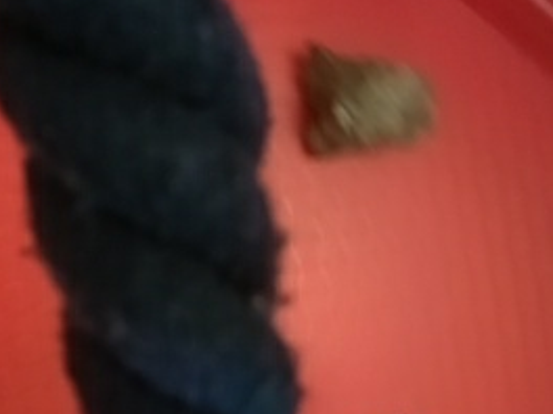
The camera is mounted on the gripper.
> need distance the spot at pixel (447, 218) to the spot at pixel (551, 272)
In centimetres, please.
4.3 cm
> Check: the spot at pixel (426, 107) nearer than 10 cm to camera? True or false?
false
> Distance between the spot at pixel (426, 107) and the spot at pixel (1, 323) please
In centimetres, please.
14.5 cm
> Find the distance between the spot at pixel (447, 218) and the camera. In centimetres, please.
22.7 cm
> How far into the scene is the spot at pixel (535, 316), counting from the camera? In centimetres, please.
23.5 cm
> What depth would a depth sensor at the camera report for the spot at pixel (1, 323)? In centimetres, please.
19.3 cm
> Please estimate how far the spot at pixel (325, 304) lies from the spot at pixel (535, 316). In centimetres, please.
7.4 cm
> depth from camera for the spot at pixel (405, 105)
In centimetres, please.
21.9 cm
